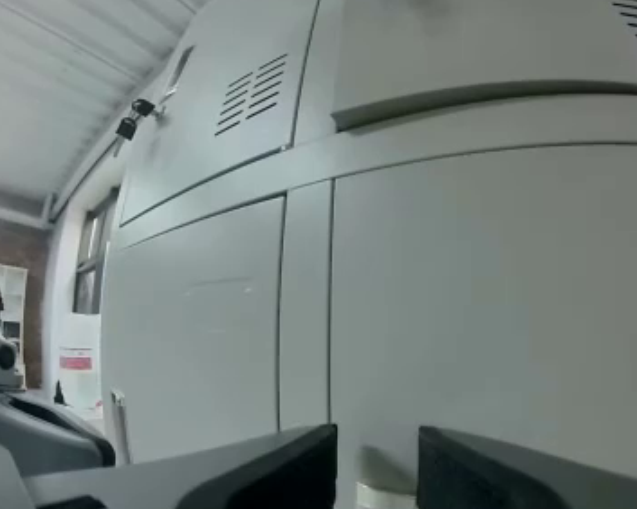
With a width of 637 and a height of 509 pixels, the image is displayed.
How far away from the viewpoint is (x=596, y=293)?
66mm

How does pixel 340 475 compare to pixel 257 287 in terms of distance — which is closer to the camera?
pixel 340 475

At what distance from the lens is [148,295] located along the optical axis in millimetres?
229

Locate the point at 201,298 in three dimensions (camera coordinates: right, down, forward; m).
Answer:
(-0.080, 0.028, 0.184)

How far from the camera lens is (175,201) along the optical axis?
0.773 feet

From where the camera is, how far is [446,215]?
107 millimetres

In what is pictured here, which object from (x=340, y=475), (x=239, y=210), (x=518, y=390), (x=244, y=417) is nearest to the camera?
(x=518, y=390)

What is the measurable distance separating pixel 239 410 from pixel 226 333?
4.7cm

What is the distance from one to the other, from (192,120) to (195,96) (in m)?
0.04

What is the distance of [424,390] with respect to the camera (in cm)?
9.3

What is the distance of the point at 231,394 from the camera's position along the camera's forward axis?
15.1cm

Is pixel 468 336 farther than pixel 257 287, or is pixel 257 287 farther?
pixel 257 287

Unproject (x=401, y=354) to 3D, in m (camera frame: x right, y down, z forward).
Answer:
(0.033, 0.041, 0.102)

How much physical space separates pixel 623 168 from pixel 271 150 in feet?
0.62

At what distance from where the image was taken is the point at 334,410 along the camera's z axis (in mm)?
113

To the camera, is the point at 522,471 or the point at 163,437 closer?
the point at 522,471

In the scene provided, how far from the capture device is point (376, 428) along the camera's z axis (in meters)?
0.10

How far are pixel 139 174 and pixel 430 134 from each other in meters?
0.33

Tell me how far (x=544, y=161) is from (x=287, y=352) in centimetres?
14.9

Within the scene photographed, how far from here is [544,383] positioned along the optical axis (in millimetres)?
69

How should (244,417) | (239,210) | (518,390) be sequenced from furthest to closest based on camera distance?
(239,210) > (244,417) > (518,390)

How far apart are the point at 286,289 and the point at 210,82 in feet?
0.83

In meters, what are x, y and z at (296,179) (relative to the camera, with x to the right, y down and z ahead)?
(-0.013, -0.043, 0.160)
